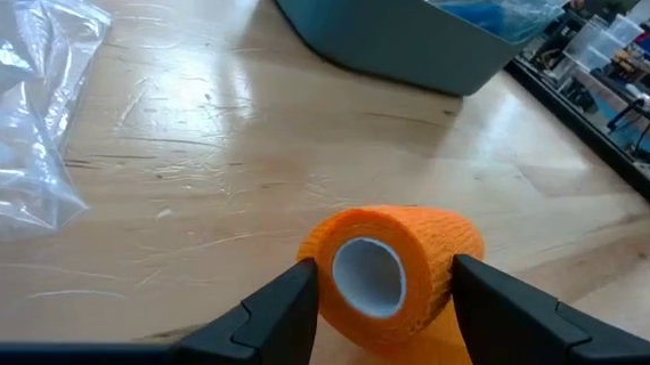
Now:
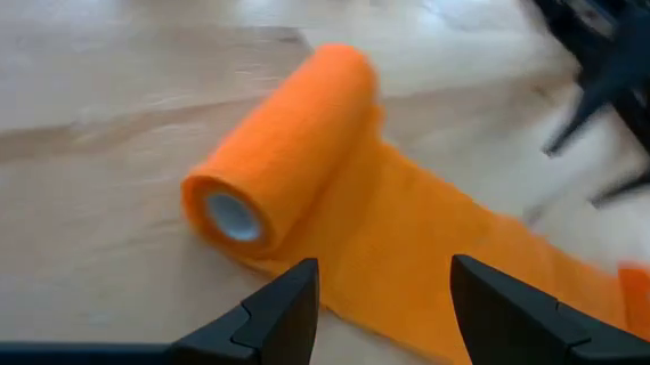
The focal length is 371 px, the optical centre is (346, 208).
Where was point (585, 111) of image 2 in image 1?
moved
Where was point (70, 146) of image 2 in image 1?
hidden
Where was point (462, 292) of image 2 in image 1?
on the gripper
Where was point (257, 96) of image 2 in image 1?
hidden
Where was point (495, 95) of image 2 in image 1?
[600, 262]
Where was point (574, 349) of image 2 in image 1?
on the gripper
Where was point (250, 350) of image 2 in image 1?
on the gripper
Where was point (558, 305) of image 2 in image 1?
on the gripper
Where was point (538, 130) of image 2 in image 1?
out of view
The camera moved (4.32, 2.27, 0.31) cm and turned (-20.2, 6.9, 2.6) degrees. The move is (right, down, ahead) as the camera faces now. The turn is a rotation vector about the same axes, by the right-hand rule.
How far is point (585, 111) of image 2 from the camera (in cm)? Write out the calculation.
In image 1: it moved, so can't triangulate
Depth ≈ 19.6 cm
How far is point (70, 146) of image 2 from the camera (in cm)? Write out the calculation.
In image 1: hidden, so can't triangulate
Depth ≈ 12.2 cm
